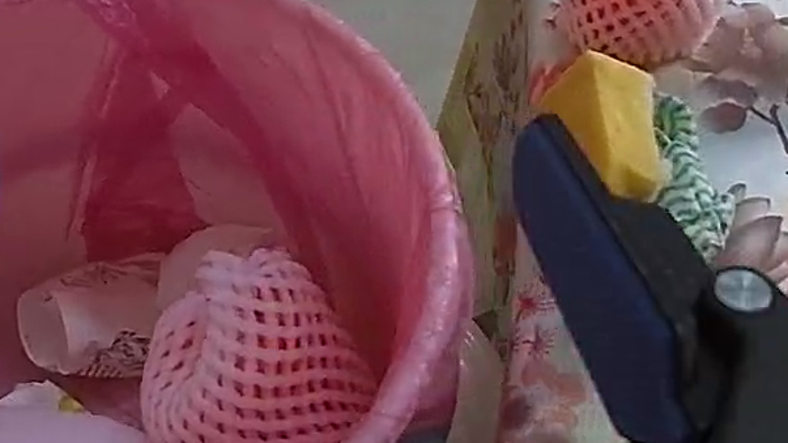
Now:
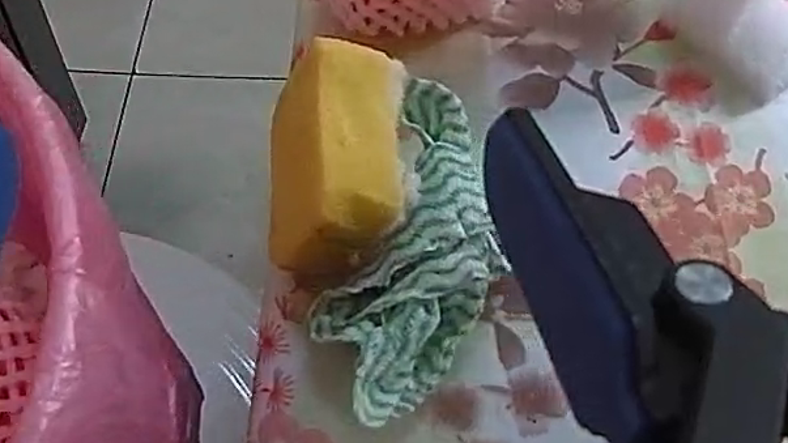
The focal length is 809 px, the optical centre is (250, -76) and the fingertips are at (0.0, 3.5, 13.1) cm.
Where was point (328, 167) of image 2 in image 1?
[611, 146]
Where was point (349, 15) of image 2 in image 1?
[588, 40]
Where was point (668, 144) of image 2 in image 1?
out of view
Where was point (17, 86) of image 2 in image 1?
[377, 68]
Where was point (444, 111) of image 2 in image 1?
[678, 118]
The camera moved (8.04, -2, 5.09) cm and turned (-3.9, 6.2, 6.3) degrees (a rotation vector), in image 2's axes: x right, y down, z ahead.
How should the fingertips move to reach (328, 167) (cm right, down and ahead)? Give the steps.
Same point in image 1: (611, 146)
Lens distortion: too large to triangulate
Depth by eye ≈ 21.2 cm
Right of the camera ≈ 2.1 cm
Down from the camera ≈ 6.6 cm
From the fingertips = (right, down, depth) - fingertips = (2.1, 6.6, 21.2) - (0.0, 3.5, 13.1) = (2.1, 3.1, 8.1) cm
Between the fingers? no
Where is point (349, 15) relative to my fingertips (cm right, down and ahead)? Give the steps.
Same point in image 1: (588, 40)
Lens distortion: too large to triangulate
Depth by eye ≈ 30.5 cm
Right of the camera = (x - centre x) × depth / focal length = (349 - 250) × 30.5 / 809 = 3.7 cm
Down from the camera = (y - centre y) × depth / focal length = (15 - (-76)) × 30.5 / 809 = 3.4 cm
From the fingertips = (right, down, depth) - fingertips = (3.7, 3.4, 30.5) - (0.0, 3.5, 13.1) = (3.7, -0.1, 17.4) cm
Between the fingers? no
